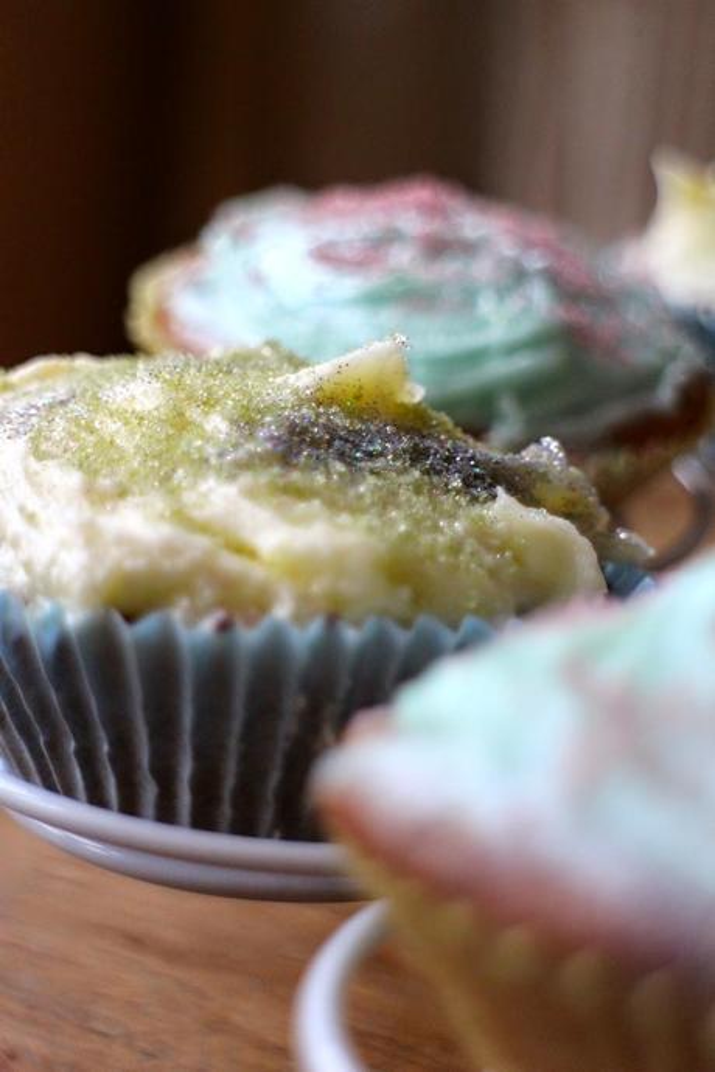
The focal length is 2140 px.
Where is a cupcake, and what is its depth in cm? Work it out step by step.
Location: (456, 314)
Endpoints: (153, 263), (708, 389)
Size in the image = sqrt((708 - 153)^2 + (389 - 263)^2) = 569 px
Physical size ≈ 7.8 cm
Depth = focal length * physical size / size in the image = 2140 * 7.8 / 569 = 29.3 cm
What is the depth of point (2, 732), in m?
0.193
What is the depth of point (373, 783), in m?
0.139
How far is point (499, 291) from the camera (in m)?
0.291
